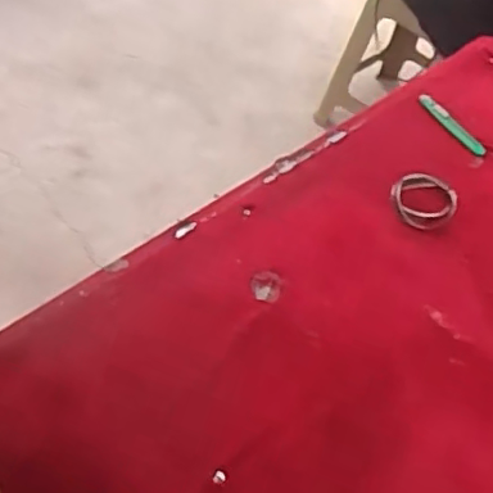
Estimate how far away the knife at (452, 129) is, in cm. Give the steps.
Edge pixels: (419, 95), (484, 156)
Real size across the view ≈ 11.7 cm
Size in pixels = √((484 − 419)² + (156 − 95)²) = 89 px
Focal length ≈ 720 px
Distance from the camera = focal length × real size ÷ size in pixels = 720 × 11.7 ÷ 89 = 94.7 cm
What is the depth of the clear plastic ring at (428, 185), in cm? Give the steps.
Edge pixels: (390, 200), (457, 200)
Real size across the view ≈ 7.9 cm
Size in pixels = 457 − 390 = 67 px
Distance from the camera = focal length × real size ÷ size in pixels = 720 × 7.9 ÷ 67 = 84.9 cm
